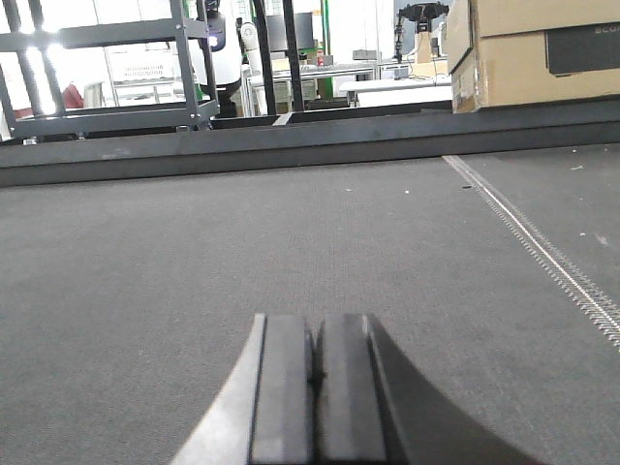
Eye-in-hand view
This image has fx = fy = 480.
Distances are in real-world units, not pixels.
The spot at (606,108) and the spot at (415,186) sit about sixteen inches from each other.
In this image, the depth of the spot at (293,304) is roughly seventeen inches.
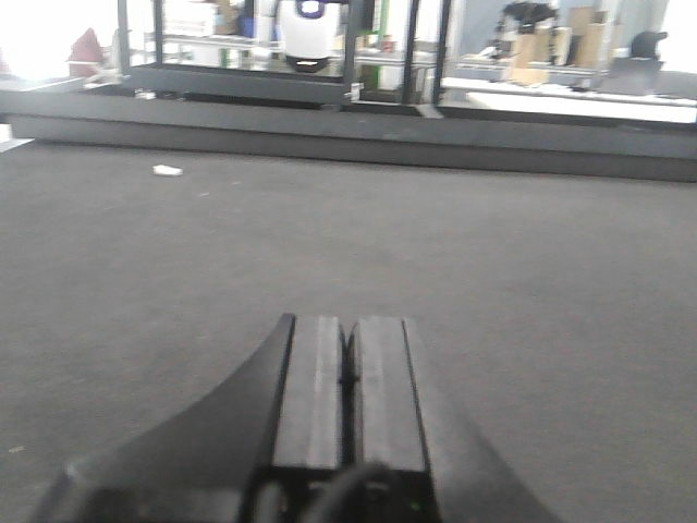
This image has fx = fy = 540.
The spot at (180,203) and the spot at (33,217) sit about six inches from each other.
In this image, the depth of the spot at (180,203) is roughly twenty-six inches.
